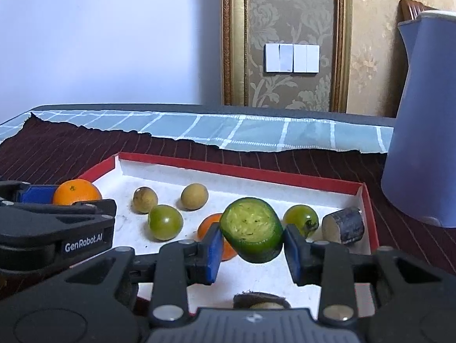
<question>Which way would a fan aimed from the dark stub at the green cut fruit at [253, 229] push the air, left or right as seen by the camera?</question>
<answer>Left</answer>
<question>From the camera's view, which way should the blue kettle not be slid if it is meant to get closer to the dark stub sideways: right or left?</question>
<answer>Right</answer>
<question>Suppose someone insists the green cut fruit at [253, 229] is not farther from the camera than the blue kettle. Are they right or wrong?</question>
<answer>Right</answer>
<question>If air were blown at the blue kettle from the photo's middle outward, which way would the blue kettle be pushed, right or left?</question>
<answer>Right</answer>
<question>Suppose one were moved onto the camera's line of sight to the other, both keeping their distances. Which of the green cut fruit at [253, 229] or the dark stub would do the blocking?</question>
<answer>The green cut fruit</answer>
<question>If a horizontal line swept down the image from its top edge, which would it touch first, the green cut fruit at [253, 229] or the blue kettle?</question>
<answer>The blue kettle</answer>
